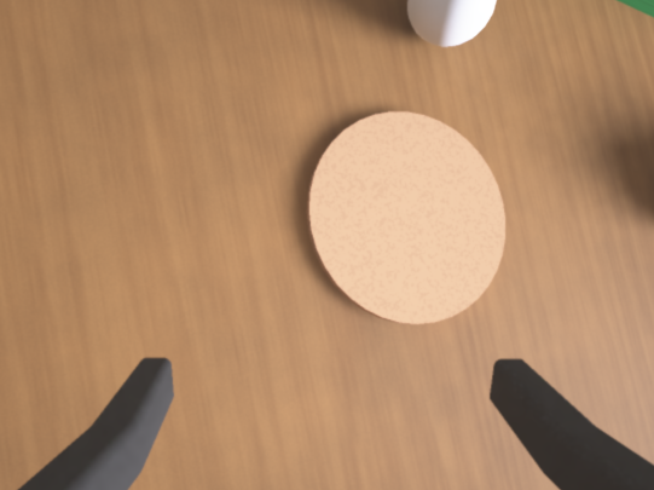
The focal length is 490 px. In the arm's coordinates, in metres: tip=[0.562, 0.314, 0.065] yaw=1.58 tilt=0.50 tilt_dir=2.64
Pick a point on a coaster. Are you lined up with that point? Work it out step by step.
Coaster: at (406, 218)
Spot straight below the gripper: (259, 359)
Gap right in the image ≈ 0.068 m
Gap up in the image ≈ 0.064 m
Image right, in the arm's axes = (cos(yaw), sin(yaw)) = (cos(1.58), sin(1.58)) = (-0.009, 1.000)
Image up, in the arm's axes = (-sin(yaw), cos(yaw)) = (-1.000, -0.009)
Move = gap right × image right + gap up × image up = 0.068 × (-0.009, 1.000) + 0.064 × (-1.000, -0.009) = (-0.065, 0.067) m
Target = tip + move = (0.562, 0.314) + (-0.065, 0.067) = (0.497, 0.381) m
Distance to move = √((-0.065)² + 0.067²) = 0.093 m
Lined up (within 0.02 m)? 0.093 ≥ 0.02, so no
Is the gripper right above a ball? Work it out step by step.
Ball: at (450, 6)
Spot straight below the gripper: (259, 359)
Gap right in the image ≈ 0.077 m
Gap up in the image ≈ 0.153 m
Image right, in the arm's axes = (cos(yaw), sin(yaw)) = (cos(1.58), sin(1.58)) = (-0.009, 1.000)
Image up, in the arm's axes = (-sin(yaw), cos(yaw)) = (-1.000, -0.009)
Move = gap right × image right + gap up × image up = 0.077 × (-0.009, 1.000) + 0.153 × (-1.000, -0.009) = (-0.154, 0.076) m
Target = tip + move = (0.562, 0.314) + (-0.154, 0.076) = (0.408, 0.390) m
Distance to move = √((-0.154)² + 0.076²) = 0.172 m
Lined up (within 0.02 m)? 0.172 ≥ 0.02, so no
